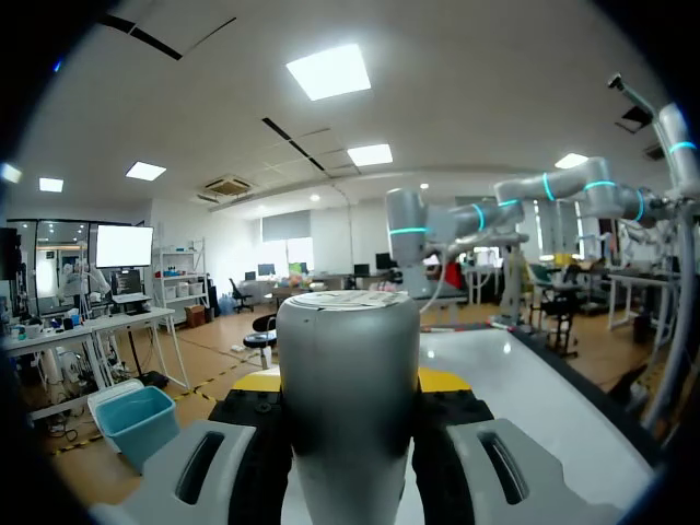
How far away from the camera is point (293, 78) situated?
144.2cm

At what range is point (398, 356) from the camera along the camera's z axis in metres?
0.07

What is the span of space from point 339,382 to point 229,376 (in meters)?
2.39

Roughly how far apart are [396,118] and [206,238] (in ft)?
14.96

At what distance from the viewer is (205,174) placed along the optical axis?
2.94m

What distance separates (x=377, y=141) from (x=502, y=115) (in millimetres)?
1716

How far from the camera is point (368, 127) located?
7.985 ft

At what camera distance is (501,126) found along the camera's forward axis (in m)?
2.07

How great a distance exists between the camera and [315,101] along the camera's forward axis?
6.022 feet

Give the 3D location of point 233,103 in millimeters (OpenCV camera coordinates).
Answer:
(-1184, -1624, 1576)

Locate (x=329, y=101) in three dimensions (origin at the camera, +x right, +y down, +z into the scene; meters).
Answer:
(-0.259, -1.703, 1.865)

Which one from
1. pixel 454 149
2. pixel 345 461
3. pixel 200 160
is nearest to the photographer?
pixel 345 461

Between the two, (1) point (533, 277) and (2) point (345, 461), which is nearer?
(2) point (345, 461)

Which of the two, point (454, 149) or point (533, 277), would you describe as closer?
point (533, 277)

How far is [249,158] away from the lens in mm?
2820

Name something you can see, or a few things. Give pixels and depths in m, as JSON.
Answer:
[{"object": "probe", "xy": [348, 395], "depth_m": 0.064}]

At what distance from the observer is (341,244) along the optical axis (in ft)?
16.59

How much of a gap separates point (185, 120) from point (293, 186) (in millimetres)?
2707
